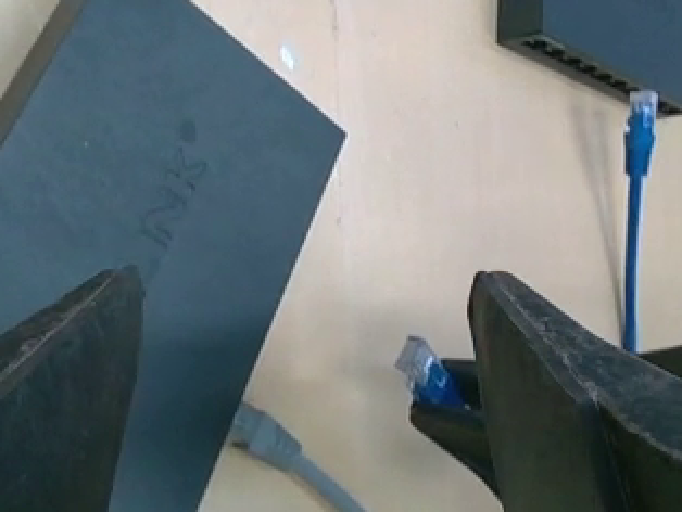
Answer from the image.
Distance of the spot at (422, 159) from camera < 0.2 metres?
no

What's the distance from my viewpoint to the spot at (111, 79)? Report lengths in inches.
9.0 inches

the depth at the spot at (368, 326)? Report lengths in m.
0.329 metres

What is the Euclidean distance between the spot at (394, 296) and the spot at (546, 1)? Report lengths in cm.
15.1 centimetres

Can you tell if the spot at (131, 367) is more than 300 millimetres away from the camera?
no

